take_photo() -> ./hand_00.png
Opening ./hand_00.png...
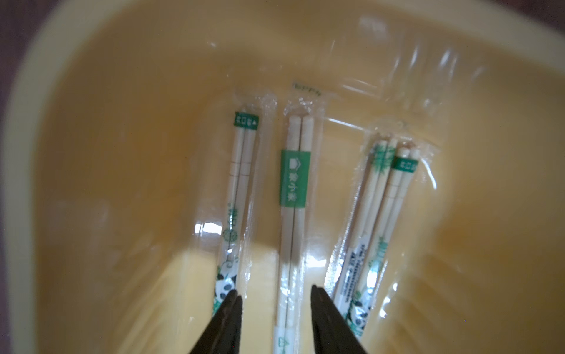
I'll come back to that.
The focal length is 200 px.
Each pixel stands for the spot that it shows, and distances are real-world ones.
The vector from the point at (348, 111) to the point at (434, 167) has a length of 5.4 cm.
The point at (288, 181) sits 10.2 cm from the camera.
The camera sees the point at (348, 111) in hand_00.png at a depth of 9.5 cm.
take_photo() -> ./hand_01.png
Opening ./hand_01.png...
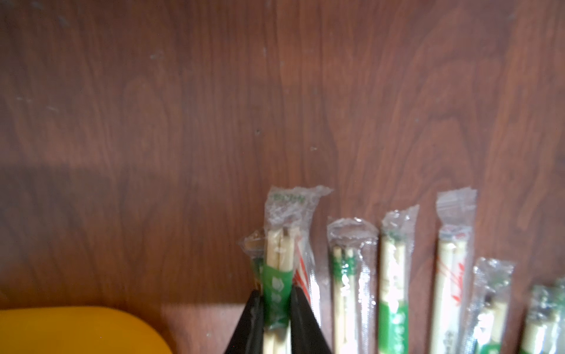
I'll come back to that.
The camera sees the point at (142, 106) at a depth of 8.3 cm.
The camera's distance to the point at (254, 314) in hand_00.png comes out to 12.1 cm.
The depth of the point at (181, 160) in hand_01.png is 8.7 cm.
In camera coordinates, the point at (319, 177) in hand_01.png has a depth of 8.9 cm.
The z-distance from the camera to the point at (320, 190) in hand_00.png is 10.4 cm.
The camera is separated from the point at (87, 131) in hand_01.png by 8.4 cm.
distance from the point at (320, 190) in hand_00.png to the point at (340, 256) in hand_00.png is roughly 4.0 cm
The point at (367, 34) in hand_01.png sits 8.0 cm from the camera.
